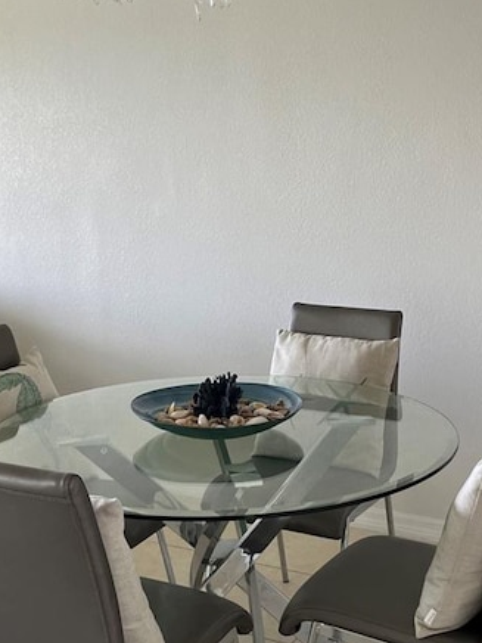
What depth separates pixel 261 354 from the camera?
3.71m

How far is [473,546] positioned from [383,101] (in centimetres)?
194

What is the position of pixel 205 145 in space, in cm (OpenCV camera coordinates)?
(-14, -68, 369)

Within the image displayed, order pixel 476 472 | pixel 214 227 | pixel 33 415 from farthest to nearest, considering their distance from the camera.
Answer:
pixel 214 227
pixel 33 415
pixel 476 472

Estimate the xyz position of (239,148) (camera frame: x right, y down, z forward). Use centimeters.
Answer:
(-1, -65, 363)

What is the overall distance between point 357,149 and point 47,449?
1.68m

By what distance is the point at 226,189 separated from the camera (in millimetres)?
3678

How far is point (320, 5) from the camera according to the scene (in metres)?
3.40

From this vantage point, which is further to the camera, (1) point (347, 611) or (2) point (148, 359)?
(2) point (148, 359)

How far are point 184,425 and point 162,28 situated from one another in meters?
1.98

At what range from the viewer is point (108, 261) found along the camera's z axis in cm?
400

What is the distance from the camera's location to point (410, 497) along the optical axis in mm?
3577

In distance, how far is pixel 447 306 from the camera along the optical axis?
11.0 feet

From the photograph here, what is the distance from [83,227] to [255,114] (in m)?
0.93

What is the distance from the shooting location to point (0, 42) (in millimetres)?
4104

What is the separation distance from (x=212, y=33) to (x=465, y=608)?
96.3 inches

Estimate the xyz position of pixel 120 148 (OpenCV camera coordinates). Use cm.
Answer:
(-49, -70, 388)

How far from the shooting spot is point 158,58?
374cm

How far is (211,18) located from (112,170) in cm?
73

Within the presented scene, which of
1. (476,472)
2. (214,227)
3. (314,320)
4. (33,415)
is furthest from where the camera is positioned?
(214,227)

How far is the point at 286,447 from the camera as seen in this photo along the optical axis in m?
2.30

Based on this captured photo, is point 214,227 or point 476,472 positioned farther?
point 214,227

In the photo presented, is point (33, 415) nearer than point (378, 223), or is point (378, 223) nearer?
point (33, 415)
